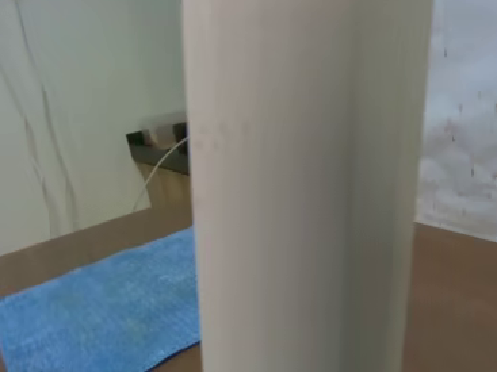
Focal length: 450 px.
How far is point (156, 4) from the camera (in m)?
1.715
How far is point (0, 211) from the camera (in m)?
1.515
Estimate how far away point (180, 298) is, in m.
0.508
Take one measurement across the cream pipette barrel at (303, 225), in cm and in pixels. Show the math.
Actual span ~ 2.6 cm
Edge pixels: (195, 225), (413, 225)
Apparent span = 413 - 195 = 218 px
